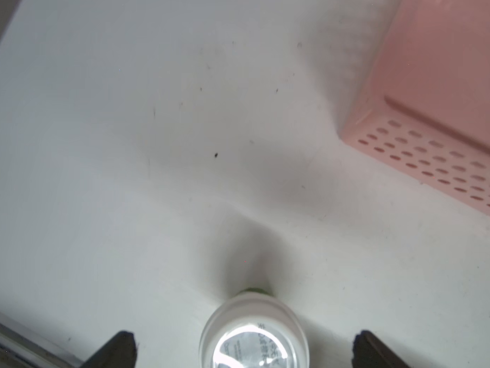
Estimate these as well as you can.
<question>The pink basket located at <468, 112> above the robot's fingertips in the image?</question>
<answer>Yes.</answer>
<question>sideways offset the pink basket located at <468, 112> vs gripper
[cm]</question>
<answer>Right by 20.8 centimetres.</answer>
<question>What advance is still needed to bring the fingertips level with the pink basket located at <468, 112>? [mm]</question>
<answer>Roughly 171 millimetres.</answer>
